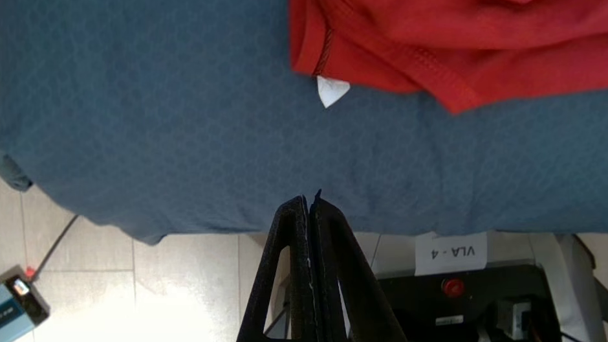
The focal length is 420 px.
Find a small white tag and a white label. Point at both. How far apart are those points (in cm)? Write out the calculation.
Small white tag: at (444, 253), depth ~ 57.1 cm
White label: at (453, 319), depth ~ 59.5 cm
Gap across the image ~ 9.8 cm
Depth gap = 59.5 - 57.1 = 2.4 cm
Distance = sqrt(gap across the image**2 + depth gap**2) = sqrt(9.8**2 + 2.4**2) = 10.1 cm
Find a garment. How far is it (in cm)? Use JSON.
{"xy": [484, 46], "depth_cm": 18.4}
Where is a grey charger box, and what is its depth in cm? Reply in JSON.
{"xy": [4, 309], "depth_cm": 80.5}
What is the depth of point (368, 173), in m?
0.244
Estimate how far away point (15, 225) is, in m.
0.783
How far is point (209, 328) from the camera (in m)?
0.840
